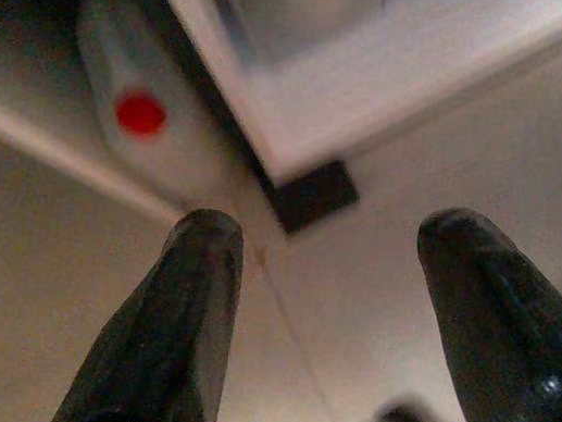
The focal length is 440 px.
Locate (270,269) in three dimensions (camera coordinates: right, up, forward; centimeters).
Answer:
(-1.4, -7.8, 60.0)

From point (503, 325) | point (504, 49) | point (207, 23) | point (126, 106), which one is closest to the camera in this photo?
point (503, 325)

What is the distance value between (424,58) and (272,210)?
0.895 ft

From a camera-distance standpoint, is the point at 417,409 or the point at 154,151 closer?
the point at 154,151

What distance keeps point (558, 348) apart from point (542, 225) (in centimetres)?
57.6

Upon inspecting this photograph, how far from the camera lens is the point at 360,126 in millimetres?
526

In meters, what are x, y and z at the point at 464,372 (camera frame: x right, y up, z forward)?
(0.033, -0.029, 0.078)

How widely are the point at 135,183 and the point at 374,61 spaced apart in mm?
313

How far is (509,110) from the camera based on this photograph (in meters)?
0.58

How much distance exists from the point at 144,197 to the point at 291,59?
0.23 meters

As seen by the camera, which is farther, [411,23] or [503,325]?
[411,23]

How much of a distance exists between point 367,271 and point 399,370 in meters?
0.13

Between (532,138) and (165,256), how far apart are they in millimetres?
613

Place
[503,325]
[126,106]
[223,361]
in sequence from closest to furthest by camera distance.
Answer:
[503,325]
[223,361]
[126,106]

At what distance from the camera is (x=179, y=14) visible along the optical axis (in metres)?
0.23

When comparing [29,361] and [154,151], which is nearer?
[154,151]

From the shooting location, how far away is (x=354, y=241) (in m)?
0.59

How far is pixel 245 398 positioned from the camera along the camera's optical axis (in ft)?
1.87

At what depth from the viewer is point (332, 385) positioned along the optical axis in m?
0.56

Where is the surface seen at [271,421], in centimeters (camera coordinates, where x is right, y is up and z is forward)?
(-1.2, -26.3, 55.9)

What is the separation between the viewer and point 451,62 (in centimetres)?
52.5

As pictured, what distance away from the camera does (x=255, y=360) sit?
57.9 cm

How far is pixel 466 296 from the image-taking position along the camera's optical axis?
76mm
